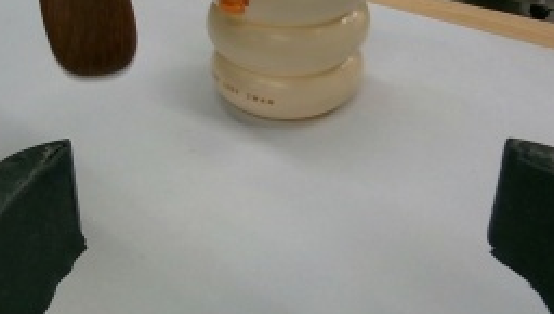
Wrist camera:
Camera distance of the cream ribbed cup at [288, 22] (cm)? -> About 25.4cm from the camera.
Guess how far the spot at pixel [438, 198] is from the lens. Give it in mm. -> Maybe 254mm.
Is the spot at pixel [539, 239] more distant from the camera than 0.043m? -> yes
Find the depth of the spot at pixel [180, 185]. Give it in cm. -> It's 26.0cm away.
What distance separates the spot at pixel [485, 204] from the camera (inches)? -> It's about 9.9in away.
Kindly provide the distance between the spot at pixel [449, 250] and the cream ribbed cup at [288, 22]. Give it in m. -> That's roughly 0.140m.
